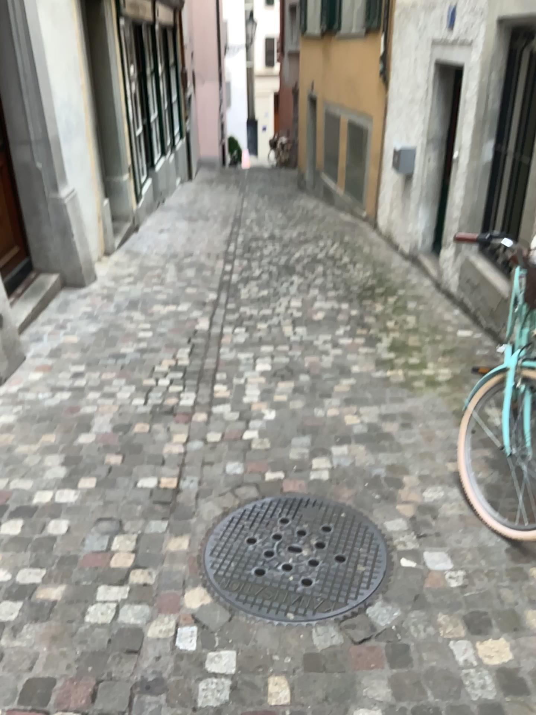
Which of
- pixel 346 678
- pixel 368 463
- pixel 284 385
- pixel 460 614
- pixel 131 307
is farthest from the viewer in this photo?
pixel 131 307

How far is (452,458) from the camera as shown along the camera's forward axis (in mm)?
2811

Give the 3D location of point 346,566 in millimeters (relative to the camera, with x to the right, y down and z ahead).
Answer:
(289, 791, 2193)

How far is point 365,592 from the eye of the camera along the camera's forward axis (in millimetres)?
2070

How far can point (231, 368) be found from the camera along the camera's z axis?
12.8 feet

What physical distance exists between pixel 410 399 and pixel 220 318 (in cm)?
187

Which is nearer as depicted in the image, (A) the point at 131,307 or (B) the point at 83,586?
(B) the point at 83,586

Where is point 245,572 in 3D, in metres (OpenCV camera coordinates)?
(-0.08, 0.80, 2.17)

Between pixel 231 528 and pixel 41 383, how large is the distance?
1.80 meters

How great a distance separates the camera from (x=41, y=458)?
2859 mm

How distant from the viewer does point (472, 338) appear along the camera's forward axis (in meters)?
4.25

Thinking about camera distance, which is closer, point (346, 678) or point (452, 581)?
point (346, 678)

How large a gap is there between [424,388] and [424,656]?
6.39 ft

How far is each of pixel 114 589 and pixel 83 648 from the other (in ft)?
0.84

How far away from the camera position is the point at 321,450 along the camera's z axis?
2.96 meters

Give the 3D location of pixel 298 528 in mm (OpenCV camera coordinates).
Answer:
(127, 712, 2408)

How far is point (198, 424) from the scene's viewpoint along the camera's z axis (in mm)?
3184

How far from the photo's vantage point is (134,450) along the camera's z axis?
294 centimetres

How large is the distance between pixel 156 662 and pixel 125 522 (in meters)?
0.71

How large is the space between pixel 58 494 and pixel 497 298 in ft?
10.7

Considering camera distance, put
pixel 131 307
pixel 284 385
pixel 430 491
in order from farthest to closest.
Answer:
pixel 131 307
pixel 284 385
pixel 430 491

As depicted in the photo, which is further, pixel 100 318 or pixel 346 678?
pixel 100 318

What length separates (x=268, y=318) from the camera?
480cm
